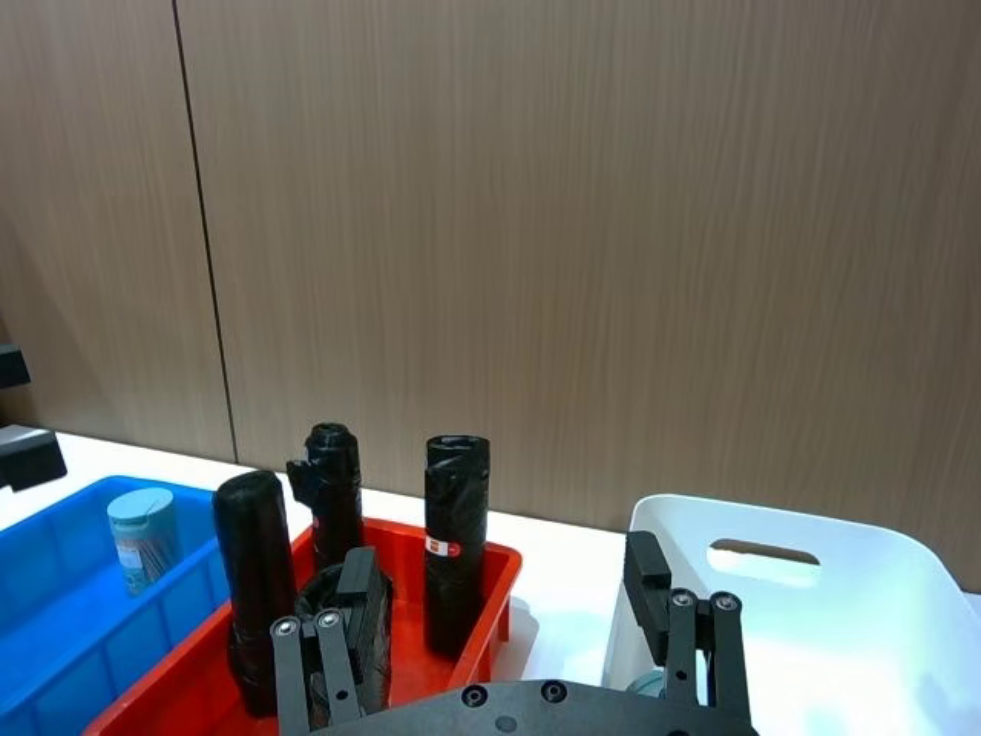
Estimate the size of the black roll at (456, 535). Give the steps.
True size ≈ 16.4 cm
Edges: (456, 436), (456, 655)
Size in the image = 655 − 436 = 219 px
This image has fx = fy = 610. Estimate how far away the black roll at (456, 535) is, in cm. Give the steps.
Distance from the camera = focal length × true size ÷ size in the image = 610 × 16.4 ÷ 219 = 45.7 cm
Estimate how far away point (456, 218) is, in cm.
57.5
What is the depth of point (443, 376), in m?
0.630
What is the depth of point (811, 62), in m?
0.452
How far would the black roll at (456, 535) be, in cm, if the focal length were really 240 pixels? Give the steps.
Distance from the camera = focal length × true size ÷ size in the image = 240 × 16.4 ÷ 219 = 18.0 cm
